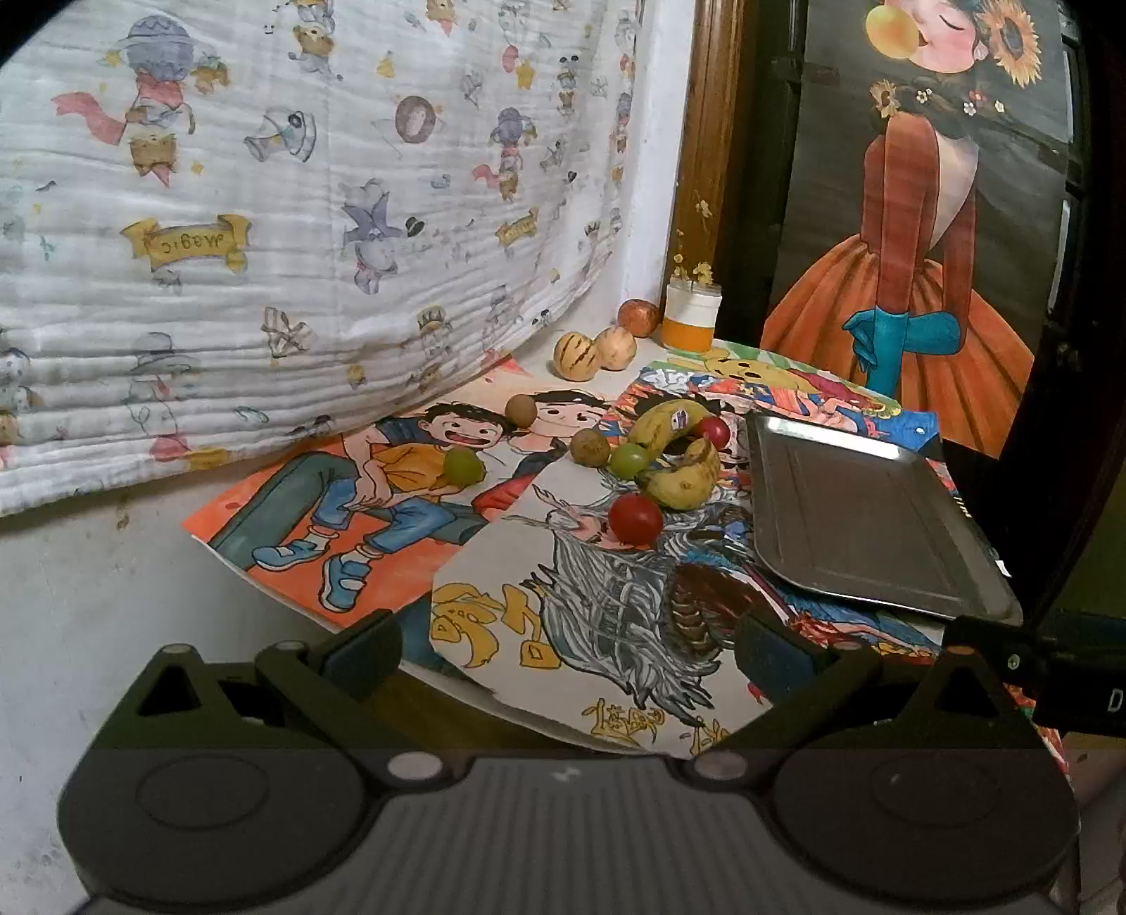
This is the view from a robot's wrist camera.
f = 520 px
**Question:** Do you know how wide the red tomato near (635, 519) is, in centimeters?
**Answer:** 3 cm

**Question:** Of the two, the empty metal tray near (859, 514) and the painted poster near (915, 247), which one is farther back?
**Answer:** The painted poster

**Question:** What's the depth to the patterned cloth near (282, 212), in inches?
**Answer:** 9 in

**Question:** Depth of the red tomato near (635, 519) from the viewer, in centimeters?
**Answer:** 29 cm

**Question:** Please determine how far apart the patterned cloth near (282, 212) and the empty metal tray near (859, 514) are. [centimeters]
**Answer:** 44 cm

